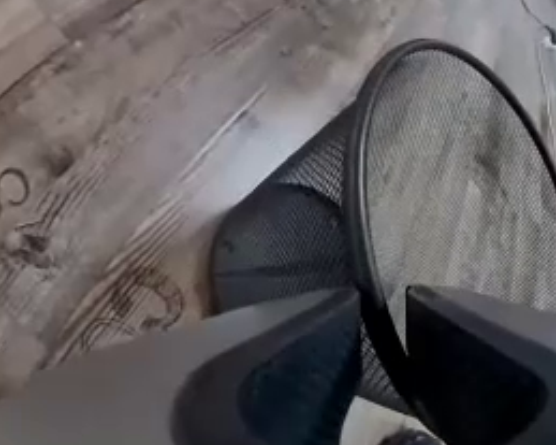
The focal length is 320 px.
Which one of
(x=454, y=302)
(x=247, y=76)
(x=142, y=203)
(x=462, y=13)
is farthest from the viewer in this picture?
(x=462, y=13)

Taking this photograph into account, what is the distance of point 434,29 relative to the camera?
24.07 inches

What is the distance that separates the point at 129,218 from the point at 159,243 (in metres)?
0.038

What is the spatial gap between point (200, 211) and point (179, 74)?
16.3 cm

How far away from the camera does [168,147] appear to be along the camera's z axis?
0.355 meters

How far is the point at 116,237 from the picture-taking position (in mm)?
325

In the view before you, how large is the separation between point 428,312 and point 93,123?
1.164 feet

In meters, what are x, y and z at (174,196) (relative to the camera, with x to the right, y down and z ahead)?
(-0.108, -0.024, 0.352)

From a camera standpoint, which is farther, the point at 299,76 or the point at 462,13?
the point at 462,13

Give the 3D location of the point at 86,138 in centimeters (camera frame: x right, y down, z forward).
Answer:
(-19.8, -7.4, 32.2)

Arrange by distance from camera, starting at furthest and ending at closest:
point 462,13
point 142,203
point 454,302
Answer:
point 462,13 → point 142,203 → point 454,302

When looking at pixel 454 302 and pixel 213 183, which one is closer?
pixel 454 302

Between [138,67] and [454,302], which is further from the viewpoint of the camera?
[138,67]

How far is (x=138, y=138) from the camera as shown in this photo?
0.343 meters

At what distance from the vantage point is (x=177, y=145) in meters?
0.359

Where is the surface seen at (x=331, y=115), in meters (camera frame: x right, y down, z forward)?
(0.073, -0.153, 0.448)

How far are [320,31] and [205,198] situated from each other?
0.330 metres

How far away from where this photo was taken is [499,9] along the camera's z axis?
85.4 cm

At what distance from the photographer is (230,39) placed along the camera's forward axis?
39.9cm

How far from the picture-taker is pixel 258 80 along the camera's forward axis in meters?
0.409

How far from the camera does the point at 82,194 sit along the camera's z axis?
1.038ft

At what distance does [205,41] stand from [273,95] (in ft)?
0.374

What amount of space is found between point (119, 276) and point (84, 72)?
0.212 m
